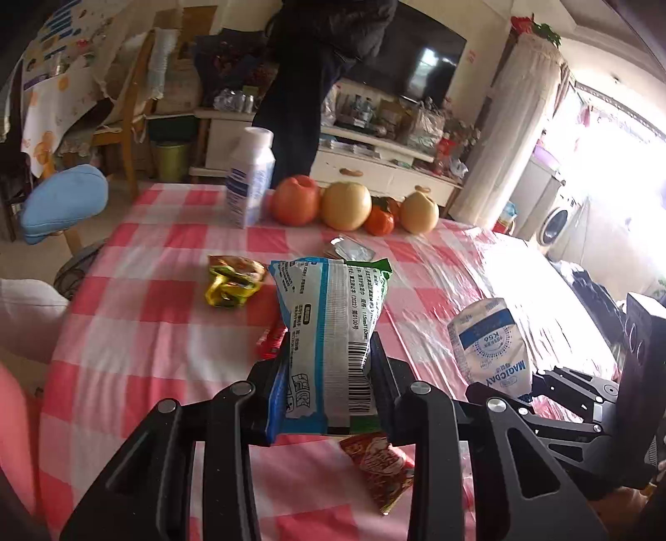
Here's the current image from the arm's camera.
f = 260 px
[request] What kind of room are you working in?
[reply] A living room
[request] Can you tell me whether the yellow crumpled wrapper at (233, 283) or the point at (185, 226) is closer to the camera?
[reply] yellow crumpled wrapper at (233, 283)
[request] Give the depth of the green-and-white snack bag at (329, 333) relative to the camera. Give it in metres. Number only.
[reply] 0.105
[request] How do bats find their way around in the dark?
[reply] Many bats make high-pitched calls and listen for the echoes.
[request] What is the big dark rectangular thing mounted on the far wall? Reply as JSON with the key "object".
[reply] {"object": "television"}
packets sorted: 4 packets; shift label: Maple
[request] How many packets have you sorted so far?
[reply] 4 packets
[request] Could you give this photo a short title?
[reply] Gripper holding a packet at home
